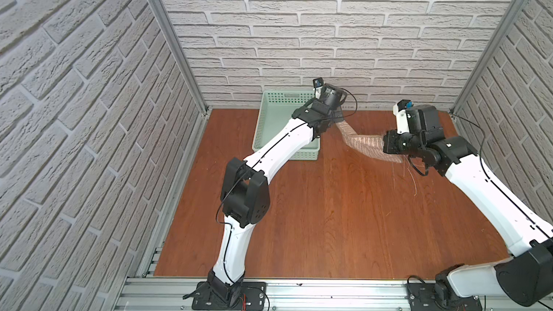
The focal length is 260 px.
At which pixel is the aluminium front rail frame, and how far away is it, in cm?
(349, 306), 75.2 cm
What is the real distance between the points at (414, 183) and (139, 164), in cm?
93.8
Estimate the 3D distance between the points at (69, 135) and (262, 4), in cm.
65.5
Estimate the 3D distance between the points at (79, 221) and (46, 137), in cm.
21.5
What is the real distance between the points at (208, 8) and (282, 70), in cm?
34.8
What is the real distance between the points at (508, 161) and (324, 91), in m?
0.722
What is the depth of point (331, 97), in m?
0.703
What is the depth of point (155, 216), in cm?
92.4
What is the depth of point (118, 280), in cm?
75.3
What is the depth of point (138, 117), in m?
0.811
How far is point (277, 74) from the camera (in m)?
1.131
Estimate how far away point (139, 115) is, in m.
0.817
